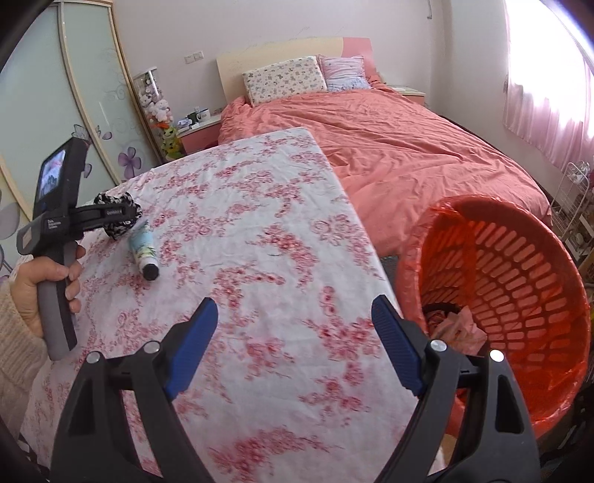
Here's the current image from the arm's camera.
Tell me: pixel <447, 310> or the coral duvet near <390, 149>, which is nearer the camera?

pixel <447, 310>

Where in the image can you see a black cap?

<150, 272>

what depth is pixel <246, 344> at
I need it in centimeters. A rough figure will do. Number only.

14

Which one's nearer, pixel <134, 210> or pixel <419, 106>?

pixel <134, 210>

